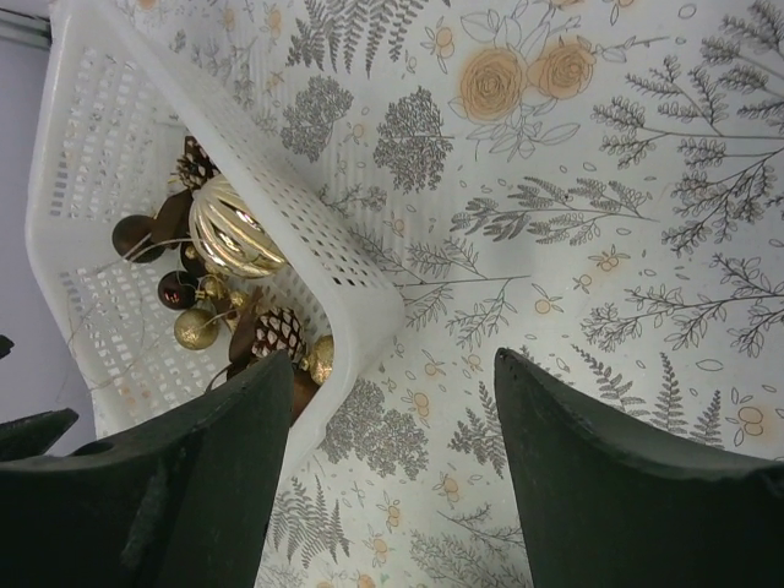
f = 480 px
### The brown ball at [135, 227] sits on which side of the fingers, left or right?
That's left.

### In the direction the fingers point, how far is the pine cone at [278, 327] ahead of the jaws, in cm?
13 cm from the fingertips.

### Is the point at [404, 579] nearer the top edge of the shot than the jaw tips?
No.

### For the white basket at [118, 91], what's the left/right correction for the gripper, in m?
Approximately 0.21 m left.

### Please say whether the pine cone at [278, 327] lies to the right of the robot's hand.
no

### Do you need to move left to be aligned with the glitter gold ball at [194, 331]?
yes

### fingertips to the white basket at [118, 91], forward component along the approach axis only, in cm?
27 cm along the approach axis.

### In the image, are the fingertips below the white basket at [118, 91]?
Yes.

